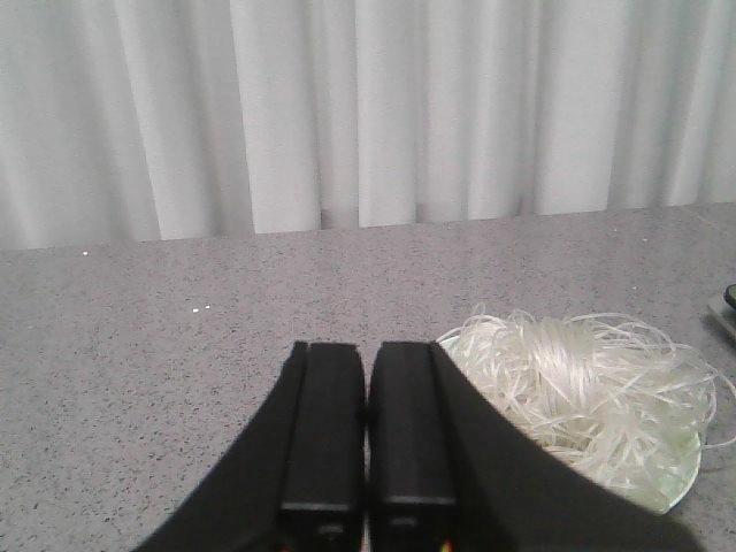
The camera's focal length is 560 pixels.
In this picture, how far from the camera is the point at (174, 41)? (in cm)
Approximately 61.5 centimeters.
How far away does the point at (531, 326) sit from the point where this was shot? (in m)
Approximately 0.346 meters.
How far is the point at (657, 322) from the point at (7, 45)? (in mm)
Approximately 701 millimeters.
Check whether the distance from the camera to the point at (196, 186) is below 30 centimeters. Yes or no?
No.
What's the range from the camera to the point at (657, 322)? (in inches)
Approximately 19.0 inches.
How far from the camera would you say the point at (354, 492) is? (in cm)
Approximately 7.4 centimeters.
